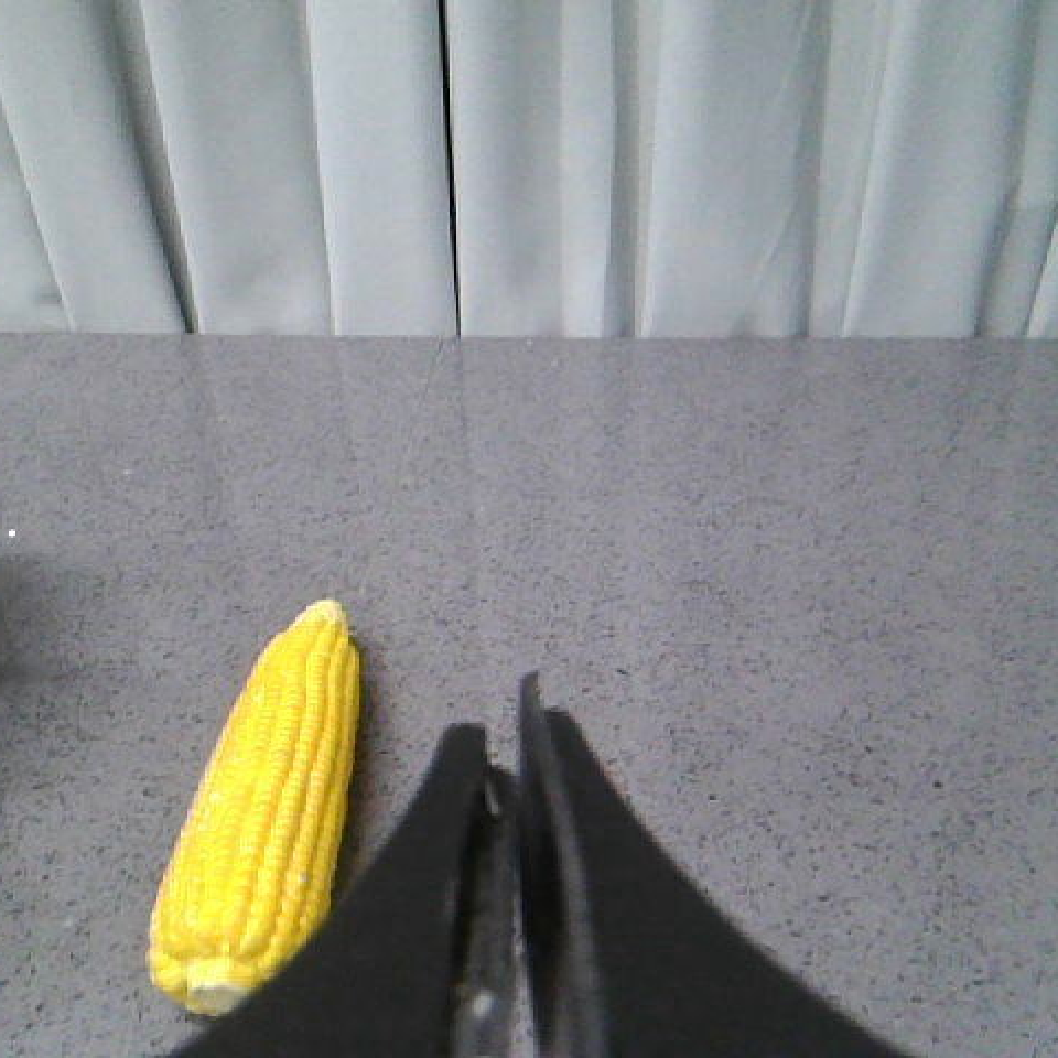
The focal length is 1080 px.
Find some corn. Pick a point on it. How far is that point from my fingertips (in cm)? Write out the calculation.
Where the fingertips would meet: at (519, 801), depth ≈ 11.7 cm
Corn: at (245, 887), depth ≈ 31.7 cm
Ahead = object depth - fingertip depth = 31.7 - 11.7 = 20.0 cm
Right of the fingertips ≈ -7.4 cm
Down from the fingertips ≈ 8.0 cm
Straight-line distance = √(ahead² + right² + down²) = √(20.0² + (-7.4)² + 8.0²) = 22.8 cm
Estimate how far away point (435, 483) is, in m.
0.599
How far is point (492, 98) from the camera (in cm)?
68.2
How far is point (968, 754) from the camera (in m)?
0.416
